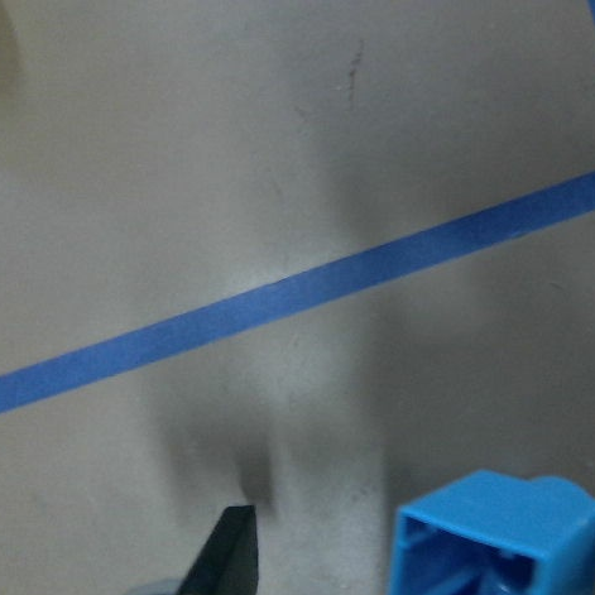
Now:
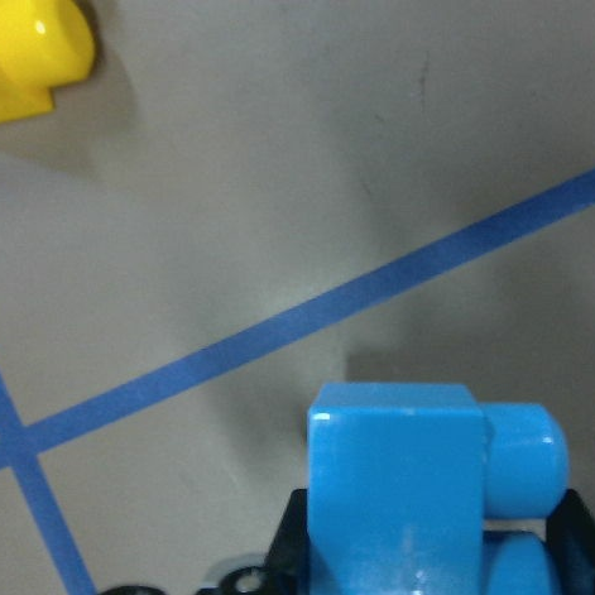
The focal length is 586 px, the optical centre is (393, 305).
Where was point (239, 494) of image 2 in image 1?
[104, 524]
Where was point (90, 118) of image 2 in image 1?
out of view
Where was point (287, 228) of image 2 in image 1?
[184, 225]
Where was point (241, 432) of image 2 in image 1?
[112, 454]
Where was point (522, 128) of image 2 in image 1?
[460, 139]
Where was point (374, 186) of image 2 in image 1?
[288, 188]
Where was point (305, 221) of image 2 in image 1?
[205, 220]
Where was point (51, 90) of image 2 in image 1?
out of view
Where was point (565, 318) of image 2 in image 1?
[488, 357]
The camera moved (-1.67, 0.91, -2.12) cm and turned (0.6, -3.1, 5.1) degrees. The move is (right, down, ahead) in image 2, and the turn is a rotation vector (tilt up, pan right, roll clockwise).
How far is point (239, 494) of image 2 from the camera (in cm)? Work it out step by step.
Same point in image 1: (104, 524)
Lens distortion: small
With the camera's turn undone = (104, 524) rotated by (-0.6, 3.1, -5.1) degrees = (162, 549)
Disparity in x = 162 − 239 = -77 px
Pixels from centre = 162 − 393 = -231 px
Depth = (focal length × move right − pixels from centre × move ahead) / disparity = (586 × (-1.67) − (-231) × (-2.12)) / (-77) = (-978.62 − 489.72) / (-77) = -1468.34 / (-77) = 19.1 cm
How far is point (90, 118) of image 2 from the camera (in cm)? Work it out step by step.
Same point in image 1: out of view, so can't triangulate
Estimated depth ≈ 18.8 cm
